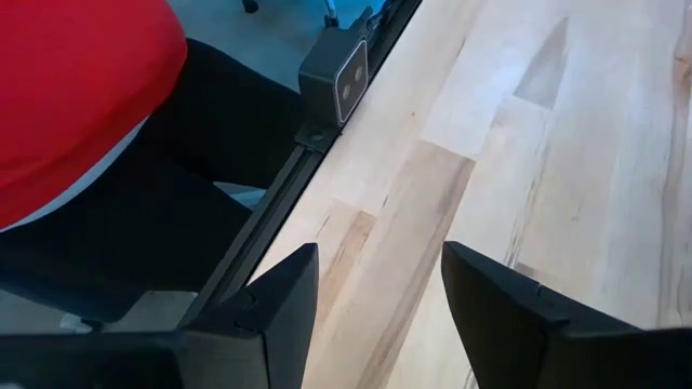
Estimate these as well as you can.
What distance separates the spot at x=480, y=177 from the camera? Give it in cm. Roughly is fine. 24 cm
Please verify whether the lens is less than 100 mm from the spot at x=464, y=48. no
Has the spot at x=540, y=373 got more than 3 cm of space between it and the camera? yes
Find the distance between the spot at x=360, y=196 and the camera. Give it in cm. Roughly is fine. 23 cm
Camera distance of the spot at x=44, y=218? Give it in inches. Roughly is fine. 16 in
